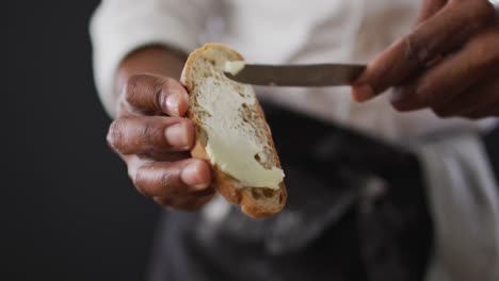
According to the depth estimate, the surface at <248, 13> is 0.699 metres from the camera.
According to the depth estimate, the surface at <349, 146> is 0.715 metres from the camera.
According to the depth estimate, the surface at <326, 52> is 0.685 metres from the camera.
